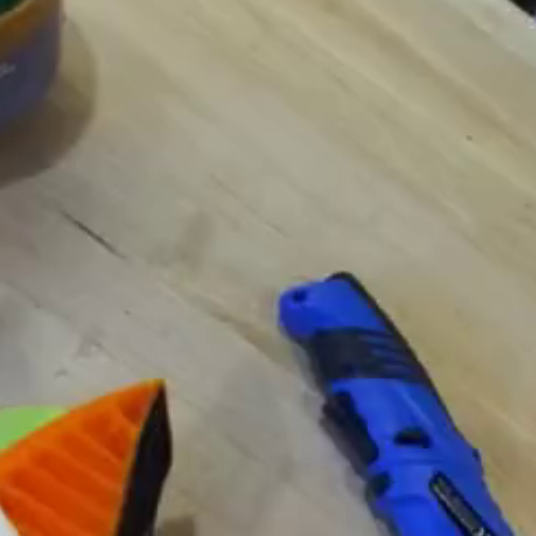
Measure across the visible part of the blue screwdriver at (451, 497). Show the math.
Real size ≈ 4.8 cm
Edge pixels: (390, 530), (485, 480)
Size in the image = sqrt((485 - 390)^2 + (530 - 480)^2) = 107 px
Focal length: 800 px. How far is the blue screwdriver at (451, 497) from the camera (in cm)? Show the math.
Distance from the camera = focal length * real size / size in the image = 800 * 4.8 / 107 = 35.9 cm
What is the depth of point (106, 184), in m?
0.40
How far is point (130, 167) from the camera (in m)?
0.41
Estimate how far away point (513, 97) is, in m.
0.51
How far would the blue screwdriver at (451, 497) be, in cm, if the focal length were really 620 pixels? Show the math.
Distance from the camera = focal length * real size / size in the image = 620 * 4.8 / 107 = 27.8 cm
